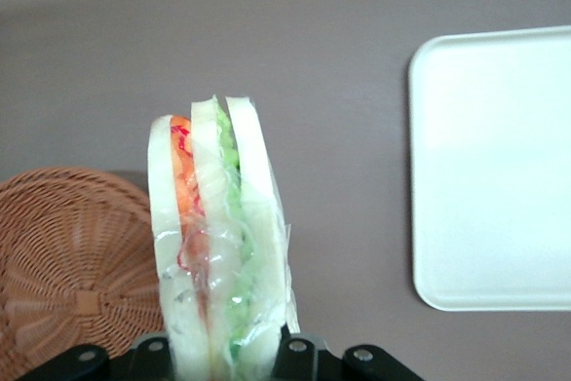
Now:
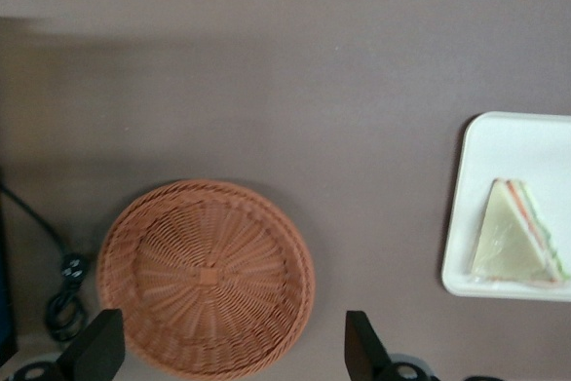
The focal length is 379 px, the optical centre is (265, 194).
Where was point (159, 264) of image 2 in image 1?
[29, 291]
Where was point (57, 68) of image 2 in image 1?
out of view
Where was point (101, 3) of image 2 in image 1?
out of view
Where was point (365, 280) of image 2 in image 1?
[304, 298]
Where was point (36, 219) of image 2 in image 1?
out of view
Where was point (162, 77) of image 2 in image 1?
[20, 56]
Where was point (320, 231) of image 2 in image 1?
hidden
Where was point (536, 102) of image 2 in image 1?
[507, 18]
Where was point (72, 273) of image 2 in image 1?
out of view
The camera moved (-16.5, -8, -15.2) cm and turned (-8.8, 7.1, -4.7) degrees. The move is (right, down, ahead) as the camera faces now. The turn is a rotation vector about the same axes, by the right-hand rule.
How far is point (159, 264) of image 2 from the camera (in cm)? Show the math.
Same point in image 1: (29, 291)
Lens distortion: small
Corrected for the turn = (29, 291) rotated by (8.8, -7.1, 4.7) degrees = (-40, 214)
Disparity in x = -40 - 159 = -199 px
Pixels from centre = -40 - 265 = -305 px
Depth = (focal length * move right - pixels from centre * move ahead) / disparity = (379 * (-16.5) - (-305) * (-15.2)) / (-199) = (-6253.5 - 4636) / (-199) = -10889.5 / (-199) = 54.7 cm
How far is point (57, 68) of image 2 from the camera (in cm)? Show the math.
Same point in image 1: out of view, so can't triangulate
Estimated depth ~ 50.0 cm
